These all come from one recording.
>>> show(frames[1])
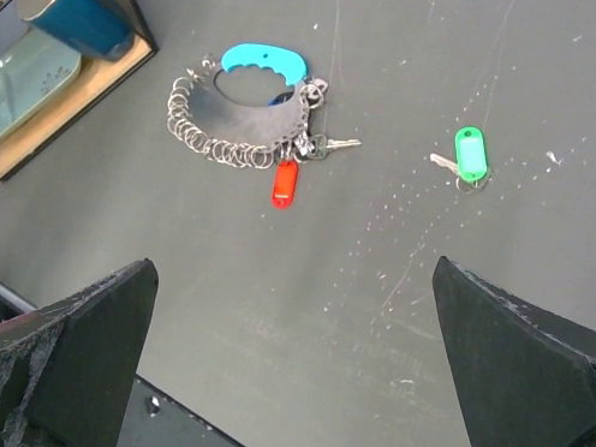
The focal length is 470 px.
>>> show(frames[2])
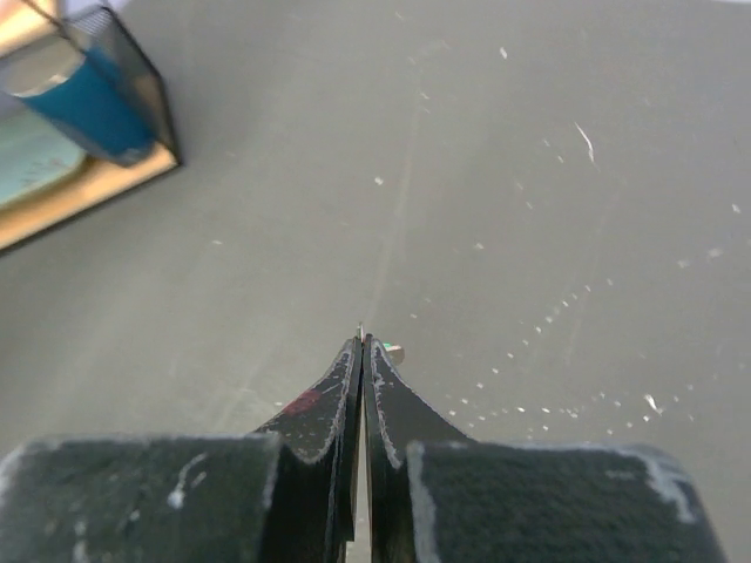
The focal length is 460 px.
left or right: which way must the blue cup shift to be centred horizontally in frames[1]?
right

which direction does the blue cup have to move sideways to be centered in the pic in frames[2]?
right

